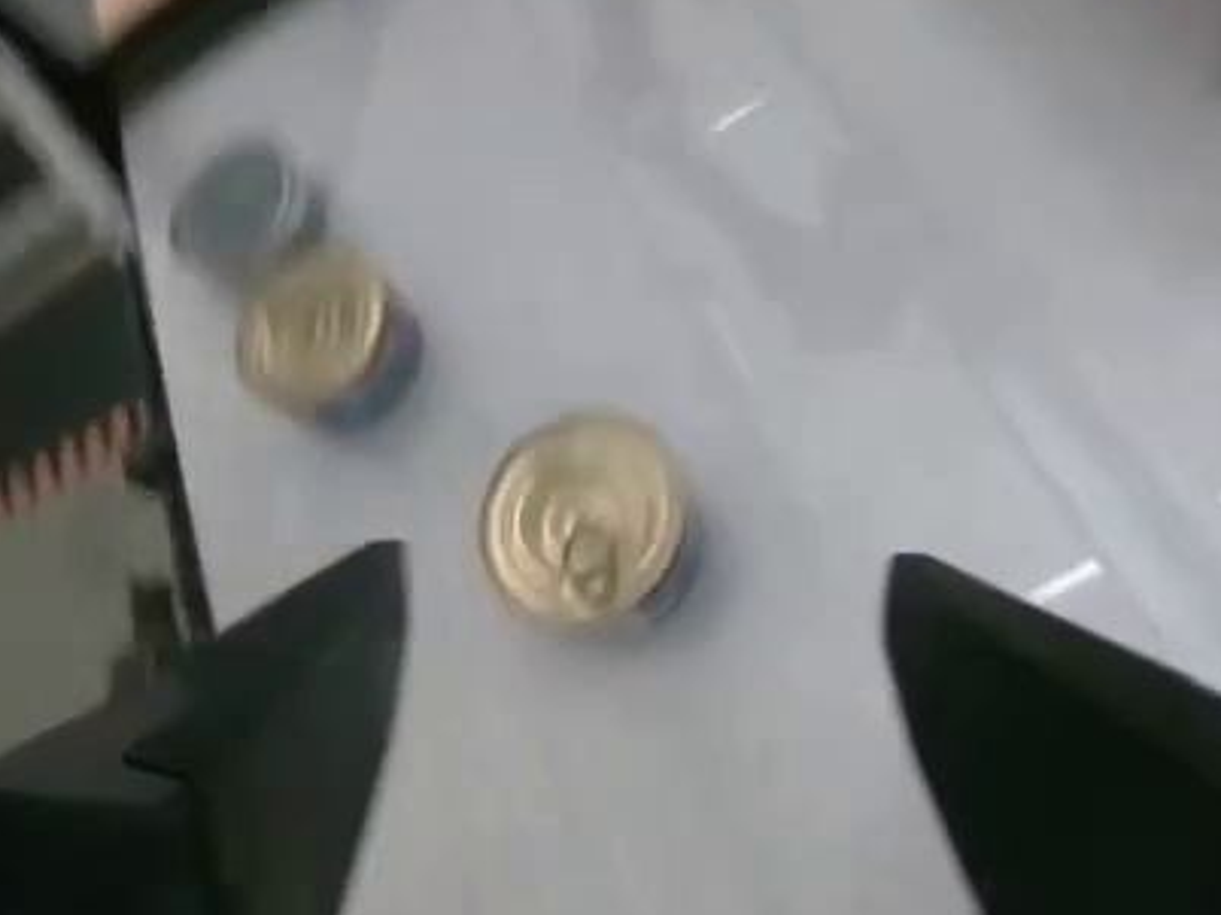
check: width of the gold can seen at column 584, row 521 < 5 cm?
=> No.
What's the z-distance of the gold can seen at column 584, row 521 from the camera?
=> 39.2 cm.
